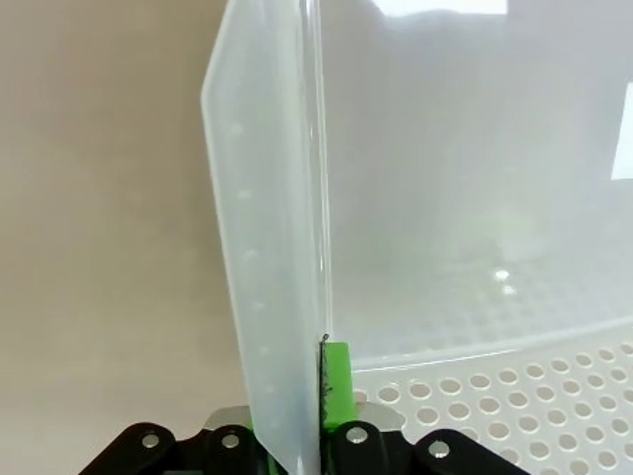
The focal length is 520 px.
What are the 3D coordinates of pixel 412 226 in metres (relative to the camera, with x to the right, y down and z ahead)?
(0.035, -0.004, 0.189)

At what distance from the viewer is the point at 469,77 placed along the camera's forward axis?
156mm

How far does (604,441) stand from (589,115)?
11.6 cm

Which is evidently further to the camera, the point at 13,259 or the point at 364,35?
the point at 13,259

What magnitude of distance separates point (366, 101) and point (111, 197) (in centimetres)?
9.4

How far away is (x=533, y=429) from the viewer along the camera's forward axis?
0.567 feet

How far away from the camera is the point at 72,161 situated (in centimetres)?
16.7

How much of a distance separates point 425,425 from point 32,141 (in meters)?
0.176

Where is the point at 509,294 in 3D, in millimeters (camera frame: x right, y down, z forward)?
(78, 23, 201)

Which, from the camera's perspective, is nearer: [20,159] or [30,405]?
[20,159]

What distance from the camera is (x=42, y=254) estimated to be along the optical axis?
0.187m

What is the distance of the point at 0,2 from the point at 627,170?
0.759 feet

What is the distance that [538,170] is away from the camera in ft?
0.572

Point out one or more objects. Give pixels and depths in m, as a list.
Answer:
- wall [271,243]: 0.086 m

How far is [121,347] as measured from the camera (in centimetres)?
21.4

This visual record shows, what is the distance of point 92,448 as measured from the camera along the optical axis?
256mm

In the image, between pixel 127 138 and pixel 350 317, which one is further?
pixel 350 317

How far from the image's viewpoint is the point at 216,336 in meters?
0.211
